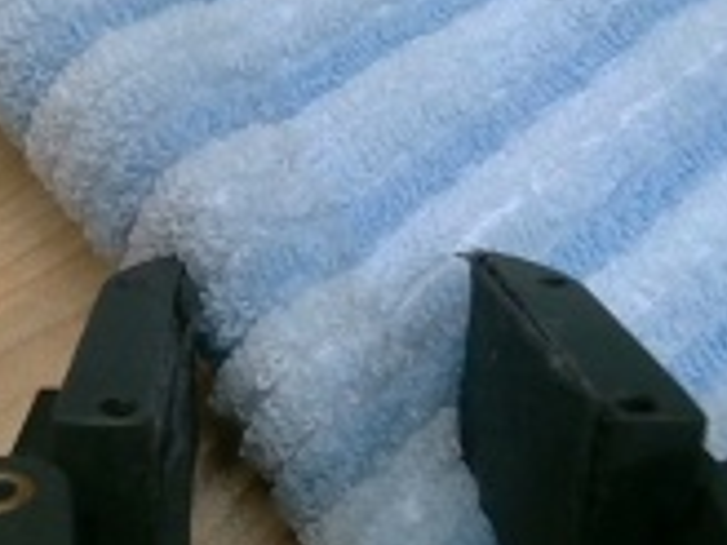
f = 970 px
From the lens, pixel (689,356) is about 10 cm away.
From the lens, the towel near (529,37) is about 12 cm away.
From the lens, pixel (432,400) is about 10 cm away.
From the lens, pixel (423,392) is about 9 cm away.
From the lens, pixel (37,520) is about 6 cm away.
